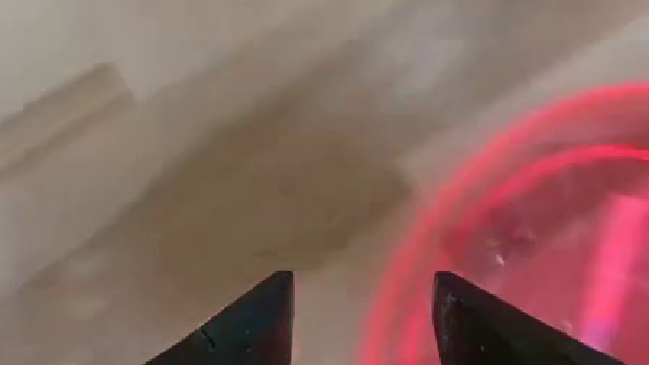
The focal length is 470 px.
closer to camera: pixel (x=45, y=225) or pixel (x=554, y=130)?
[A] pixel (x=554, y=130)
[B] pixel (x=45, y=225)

[B]

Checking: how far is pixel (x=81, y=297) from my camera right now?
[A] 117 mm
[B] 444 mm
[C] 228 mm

[A]

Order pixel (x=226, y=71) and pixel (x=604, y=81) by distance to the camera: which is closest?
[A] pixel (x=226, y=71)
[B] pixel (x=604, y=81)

[A]

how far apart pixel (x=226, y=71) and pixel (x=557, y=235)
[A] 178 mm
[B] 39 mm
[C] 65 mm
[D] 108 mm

[D]

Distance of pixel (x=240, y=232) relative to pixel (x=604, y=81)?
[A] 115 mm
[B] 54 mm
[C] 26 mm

[A]

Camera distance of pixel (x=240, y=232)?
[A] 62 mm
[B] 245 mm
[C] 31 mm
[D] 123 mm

[D]

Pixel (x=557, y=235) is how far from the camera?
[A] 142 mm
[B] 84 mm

[A]

